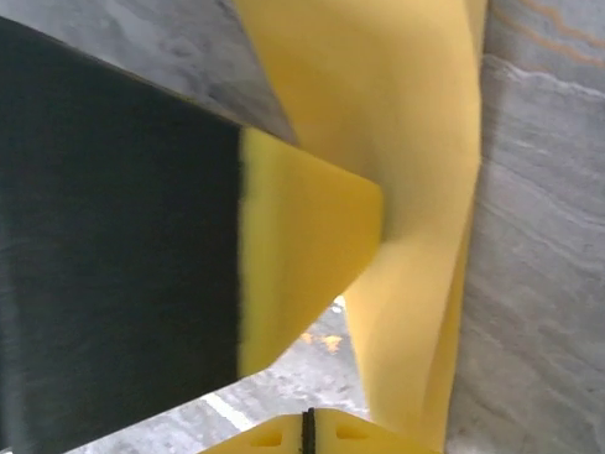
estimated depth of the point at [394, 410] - 0.10 metres.
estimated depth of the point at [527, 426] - 0.09 metres.
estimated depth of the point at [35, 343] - 0.06 metres.
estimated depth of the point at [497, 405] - 0.09 metres.
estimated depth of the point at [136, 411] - 0.07 metres.
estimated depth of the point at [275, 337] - 0.07 metres.
